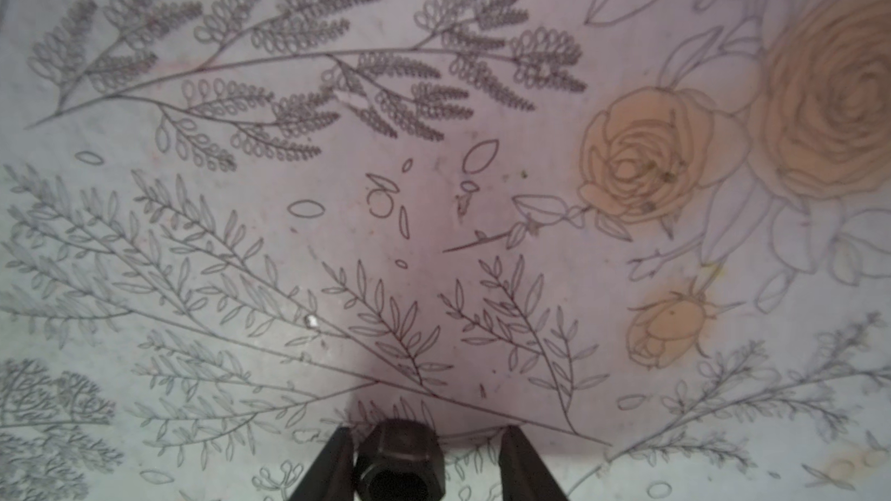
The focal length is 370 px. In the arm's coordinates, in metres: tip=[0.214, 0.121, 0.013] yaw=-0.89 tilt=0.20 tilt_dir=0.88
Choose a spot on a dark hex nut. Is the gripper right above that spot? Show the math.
Dark hex nut: at (399, 465)
Where the gripper would land: (424, 450)
Gap right in the image ≈ -0.005 m
Gap up in the image ≈ 0.002 m
Image right, in the arm's axes = (cos(yaw), sin(yaw)) = (cos(-0.89), sin(-0.89)) = (0.629, -0.777)
Image up, in the arm's axes = (-sin(yaw), cos(yaw)) = (0.777, 0.629)
Move = gap right × image right + gap up × image up = -0.005 × (0.629, -0.777) + 0.002 × (0.777, 0.629) = (-0.002, 0.005) m
New position = tip + move = (0.214, 0.121) + (-0.002, 0.005) = (0.212, 0.126) m
Distance to move = √((-0.002)² + 0.005²) = 0.005 m
Lined up (within 0.02 m)? 0.005 < 0.02, so yes
